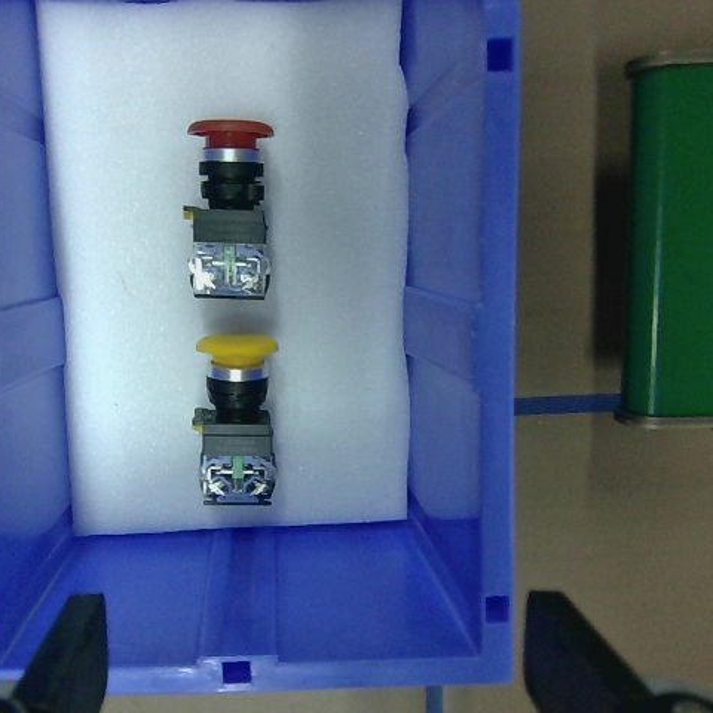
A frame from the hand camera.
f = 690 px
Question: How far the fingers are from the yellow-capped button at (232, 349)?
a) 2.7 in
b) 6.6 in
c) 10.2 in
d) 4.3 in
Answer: b

